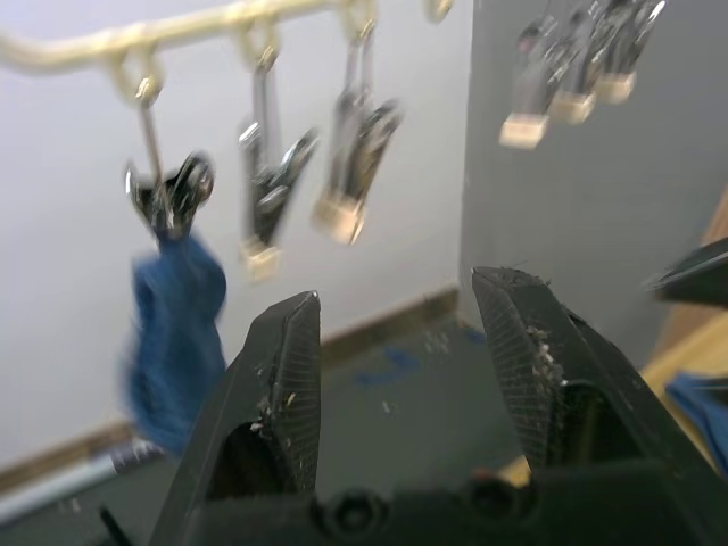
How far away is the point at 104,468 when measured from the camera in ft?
3.05

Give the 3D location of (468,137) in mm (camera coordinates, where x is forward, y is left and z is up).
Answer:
(988, -229, 316)

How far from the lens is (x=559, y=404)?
6.5 centimetres

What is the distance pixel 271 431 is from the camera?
0.212ft

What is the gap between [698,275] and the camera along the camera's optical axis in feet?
0.60

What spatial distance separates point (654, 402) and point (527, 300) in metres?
0.02

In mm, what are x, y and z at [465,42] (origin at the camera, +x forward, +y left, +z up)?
(863, -198, 465)

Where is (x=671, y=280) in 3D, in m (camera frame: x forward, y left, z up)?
(0.193, -0.135, -0.001)

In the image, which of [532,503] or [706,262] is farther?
[706,262]

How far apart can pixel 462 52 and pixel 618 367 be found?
943 mm

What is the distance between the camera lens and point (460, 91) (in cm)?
91.9

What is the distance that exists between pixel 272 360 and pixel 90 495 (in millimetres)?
1065

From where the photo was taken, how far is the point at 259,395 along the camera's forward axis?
2.66 inches

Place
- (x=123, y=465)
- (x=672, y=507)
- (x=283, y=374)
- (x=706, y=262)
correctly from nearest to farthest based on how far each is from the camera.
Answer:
(x=672, y=507)
(x=283, y=374)
(x=706, y=262)
(x=123, y=465)

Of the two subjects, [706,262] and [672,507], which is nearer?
[672,507]

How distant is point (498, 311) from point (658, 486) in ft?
0.12

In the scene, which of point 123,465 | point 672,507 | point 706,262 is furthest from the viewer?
point 123,465

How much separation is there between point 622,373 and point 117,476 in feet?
3.59

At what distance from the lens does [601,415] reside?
0.06 meters

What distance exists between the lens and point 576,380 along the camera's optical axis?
0.211 ft

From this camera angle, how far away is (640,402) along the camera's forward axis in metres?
0.06

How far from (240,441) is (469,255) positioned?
109.7cm

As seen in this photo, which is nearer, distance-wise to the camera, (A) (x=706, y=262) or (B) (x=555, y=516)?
(B) (x=555, y=516)
